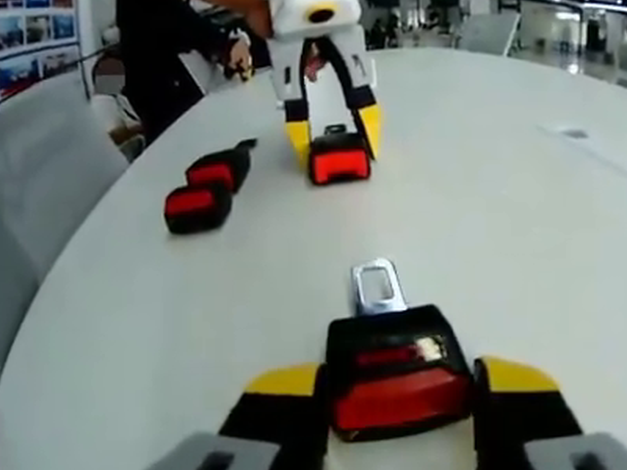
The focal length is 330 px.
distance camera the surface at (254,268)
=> 20.3 centimetres
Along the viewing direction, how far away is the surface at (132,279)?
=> 21.8 centimetres
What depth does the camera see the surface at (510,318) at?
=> 13.0 centimetres
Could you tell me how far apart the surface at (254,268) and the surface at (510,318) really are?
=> 14.7 centimetres
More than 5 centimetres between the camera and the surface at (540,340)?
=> yes
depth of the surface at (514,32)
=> 101.2 centimetres
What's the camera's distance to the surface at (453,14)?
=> 469.6 centimetres
